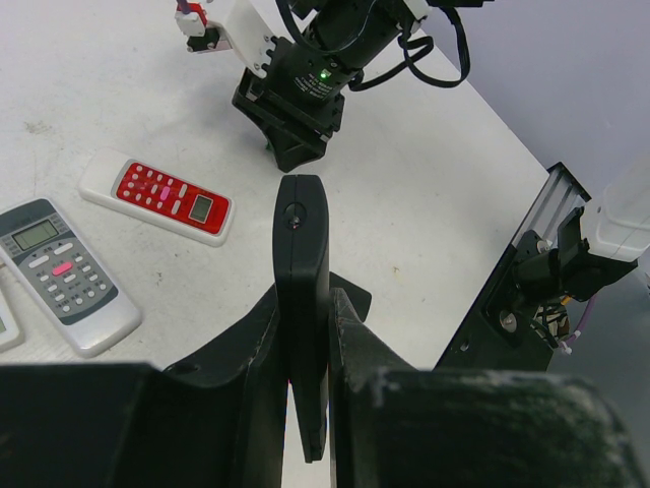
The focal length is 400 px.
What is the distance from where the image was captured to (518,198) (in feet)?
2.108

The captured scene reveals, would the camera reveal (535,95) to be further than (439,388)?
Yes

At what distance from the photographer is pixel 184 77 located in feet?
1.452

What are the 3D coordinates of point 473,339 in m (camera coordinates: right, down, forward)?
(0.186, 0.112, 0.491)

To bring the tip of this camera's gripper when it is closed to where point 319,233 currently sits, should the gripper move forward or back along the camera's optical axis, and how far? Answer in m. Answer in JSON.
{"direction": "back", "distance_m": 0.056}

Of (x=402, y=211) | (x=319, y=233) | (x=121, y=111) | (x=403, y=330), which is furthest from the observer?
(x=402, y=211)

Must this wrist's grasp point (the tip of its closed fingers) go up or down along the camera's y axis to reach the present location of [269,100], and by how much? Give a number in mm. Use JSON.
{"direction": "up", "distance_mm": 147}

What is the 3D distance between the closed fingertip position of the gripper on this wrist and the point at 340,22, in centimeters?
23.4

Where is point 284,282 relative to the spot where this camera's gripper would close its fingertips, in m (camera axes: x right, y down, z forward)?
(-0.004, -0.010, -0.059)

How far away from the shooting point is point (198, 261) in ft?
1.230

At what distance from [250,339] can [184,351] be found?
276 mm

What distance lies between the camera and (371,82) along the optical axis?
0.407 meters

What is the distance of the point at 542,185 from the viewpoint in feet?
2.265

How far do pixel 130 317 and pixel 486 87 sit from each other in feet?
2.308

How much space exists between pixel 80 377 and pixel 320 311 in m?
0.071

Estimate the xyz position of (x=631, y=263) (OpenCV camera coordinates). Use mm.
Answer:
(330, 16, 423)

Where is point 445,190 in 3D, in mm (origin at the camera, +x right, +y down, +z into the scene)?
(174, -82, 568)

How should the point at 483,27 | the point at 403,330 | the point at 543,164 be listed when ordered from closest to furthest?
the point at 403,330 < the point at 483,27 < the point at 543,164

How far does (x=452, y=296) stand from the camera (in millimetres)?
501

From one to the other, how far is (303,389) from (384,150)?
46.4 centimetres

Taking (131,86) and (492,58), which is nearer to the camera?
(131,86)

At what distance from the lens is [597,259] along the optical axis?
1.409 ft

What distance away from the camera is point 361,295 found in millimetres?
437

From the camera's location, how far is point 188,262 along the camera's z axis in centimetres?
37.0

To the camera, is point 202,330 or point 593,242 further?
point 593,242

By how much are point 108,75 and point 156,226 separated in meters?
0.172
